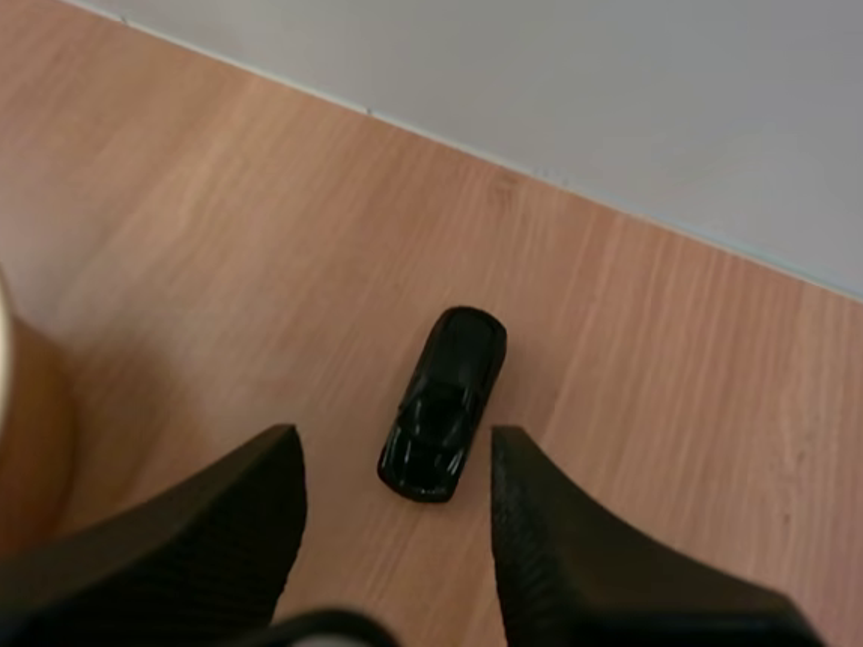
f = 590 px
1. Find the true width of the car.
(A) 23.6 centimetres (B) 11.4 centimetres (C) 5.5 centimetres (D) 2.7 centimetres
(D)
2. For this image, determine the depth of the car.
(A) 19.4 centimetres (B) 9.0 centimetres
(A)
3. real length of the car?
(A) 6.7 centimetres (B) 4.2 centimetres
(A)
